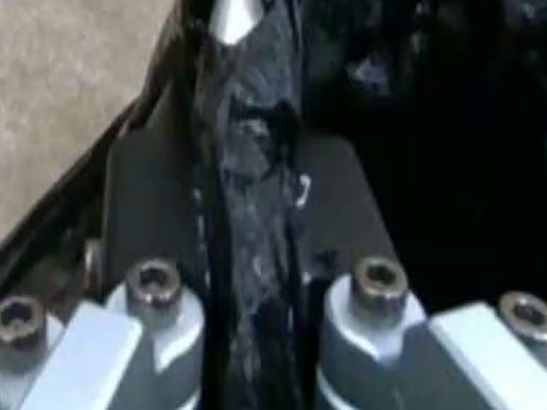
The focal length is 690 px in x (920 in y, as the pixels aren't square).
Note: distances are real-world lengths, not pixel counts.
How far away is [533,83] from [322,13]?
10.0cm

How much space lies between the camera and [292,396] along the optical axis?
94mm

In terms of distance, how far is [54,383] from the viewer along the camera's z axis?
0.074 meters

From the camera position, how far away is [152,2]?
23.51 inches

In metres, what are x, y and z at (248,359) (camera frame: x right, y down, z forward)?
(-0.004, 0.015, 0.093)

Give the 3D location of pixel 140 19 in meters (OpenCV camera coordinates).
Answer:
(-0.114, -0.120, 0.576)

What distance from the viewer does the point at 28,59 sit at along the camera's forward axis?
48.6cm

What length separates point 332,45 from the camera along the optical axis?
16.9 centimetres

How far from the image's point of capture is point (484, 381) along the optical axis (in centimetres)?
7.5

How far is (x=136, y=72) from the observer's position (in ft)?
1.786

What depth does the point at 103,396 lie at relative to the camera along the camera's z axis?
2.86 inches

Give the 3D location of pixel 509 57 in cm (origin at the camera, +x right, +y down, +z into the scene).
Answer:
(7.0, -3.4, 21.9)

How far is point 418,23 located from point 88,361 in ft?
0.494

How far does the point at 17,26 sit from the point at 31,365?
456 millimetres

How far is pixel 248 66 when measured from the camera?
113 millimetres

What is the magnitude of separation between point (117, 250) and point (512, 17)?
0.154 m
